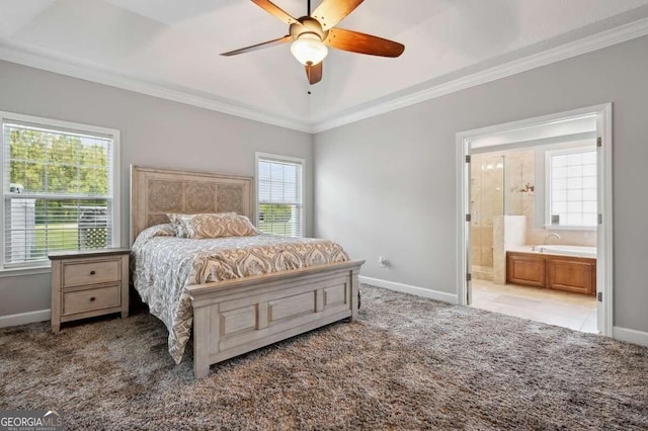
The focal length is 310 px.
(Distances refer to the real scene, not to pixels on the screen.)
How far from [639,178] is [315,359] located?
3.08 meters

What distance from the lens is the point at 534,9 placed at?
105 inches

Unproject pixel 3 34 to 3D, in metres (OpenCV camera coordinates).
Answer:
(-2.89, -1.63, 2.76)

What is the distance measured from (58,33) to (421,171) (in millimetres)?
4141

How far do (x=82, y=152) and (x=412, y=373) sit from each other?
396 cm

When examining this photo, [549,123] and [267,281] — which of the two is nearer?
[267,281]

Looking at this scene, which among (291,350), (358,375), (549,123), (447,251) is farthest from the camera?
(447,251)

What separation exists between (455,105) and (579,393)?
305 cm

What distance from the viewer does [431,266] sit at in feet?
12.9

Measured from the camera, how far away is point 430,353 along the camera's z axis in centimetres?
241

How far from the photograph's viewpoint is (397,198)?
4316 millimetres

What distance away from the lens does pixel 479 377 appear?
205cm

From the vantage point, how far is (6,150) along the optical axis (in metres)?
2.99

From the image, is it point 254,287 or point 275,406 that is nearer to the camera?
point 275,406

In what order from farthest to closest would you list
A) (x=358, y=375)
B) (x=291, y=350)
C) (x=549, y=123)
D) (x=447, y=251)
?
(x=447, y=251)
(x=549, y=123)
(x=291, y=350)
(x=358, y=375)

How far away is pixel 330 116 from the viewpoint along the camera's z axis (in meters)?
5.01

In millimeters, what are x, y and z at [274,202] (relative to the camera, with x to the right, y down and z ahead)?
(-822, -212, 5125)

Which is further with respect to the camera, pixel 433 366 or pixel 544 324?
pixel 544 324

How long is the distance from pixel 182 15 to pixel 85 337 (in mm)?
3186

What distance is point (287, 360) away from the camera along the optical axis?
228cm

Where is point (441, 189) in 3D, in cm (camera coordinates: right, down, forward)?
(148, -32, 384)

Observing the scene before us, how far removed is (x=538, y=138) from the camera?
492 cm

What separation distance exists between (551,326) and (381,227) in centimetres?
226
